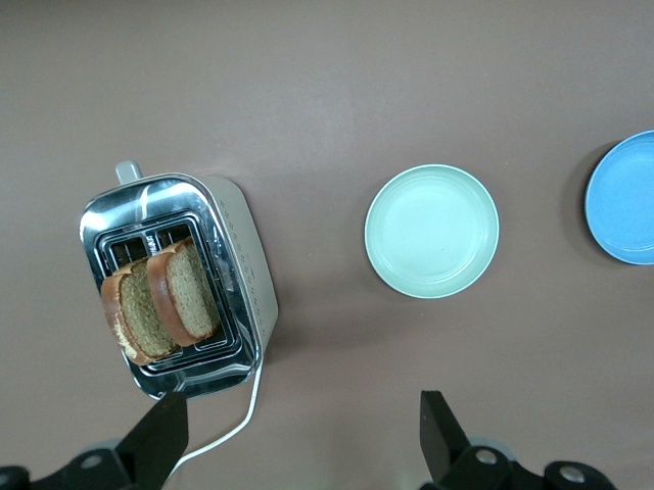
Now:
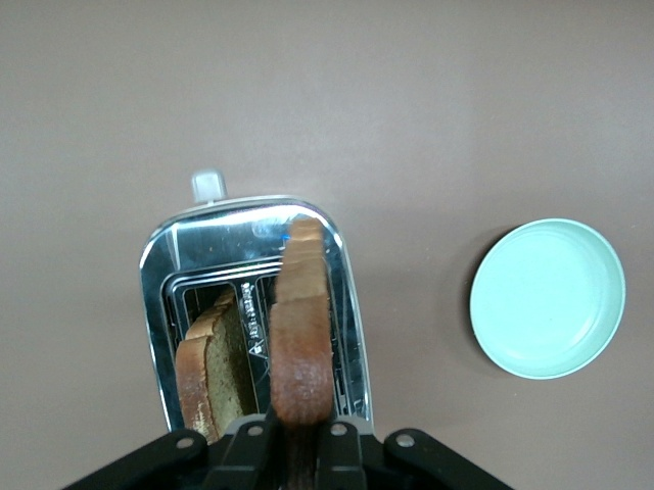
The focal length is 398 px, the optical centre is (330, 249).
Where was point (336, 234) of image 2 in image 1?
[205, 195]
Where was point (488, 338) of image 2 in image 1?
[387, 269]
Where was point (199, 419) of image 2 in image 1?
[117, 323]
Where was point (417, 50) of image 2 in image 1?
[297, 42]
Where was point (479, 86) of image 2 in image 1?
[354, 63]
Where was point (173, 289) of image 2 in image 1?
[103, 244]
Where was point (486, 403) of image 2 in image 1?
[397, 323]
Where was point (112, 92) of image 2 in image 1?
[70, 110]
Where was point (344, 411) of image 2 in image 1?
[232, 318]
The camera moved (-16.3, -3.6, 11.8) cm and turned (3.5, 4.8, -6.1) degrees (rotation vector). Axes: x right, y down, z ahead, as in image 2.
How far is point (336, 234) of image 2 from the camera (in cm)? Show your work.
In image 1: (205, 195)
Lens distortion: small
Corrected for the turn = (205, 195) rotated by (-3.5, -4.8, 6.1) degrees = (174, 203)
Disparity in x = 174 - 336 = -162 px
Pixels from centre = 174 - 330 = -156 px
Depth = (focal length * move right - pixels from centre * move ahead) / disparity = (398 * (-16.3) - (-156) * 11.8) / (-162) = (-6487.4 - (-1840.8)) / (-162) = -4646.6 / (-162) = 28.7 cm
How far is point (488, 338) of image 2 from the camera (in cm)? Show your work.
In image 1: (387, 269)
Lens distortion: small
Corrected for the turn = (387, 269) rotated by (-3.5, -4.8, 6.1) degrees = (350, 297)
Disparity in x = 350 - 488 = -138 px
Pixels from centre = 350 - 330 = 20 px
Depth = (focal length * move right - pixels from centre * move ahead) / disparity = (398 * (-16.3) - 20 * 11.8) / (-138) = (-6487.4 - 236) / (-138) = -6723.4 / (-138) = 48.7 cm
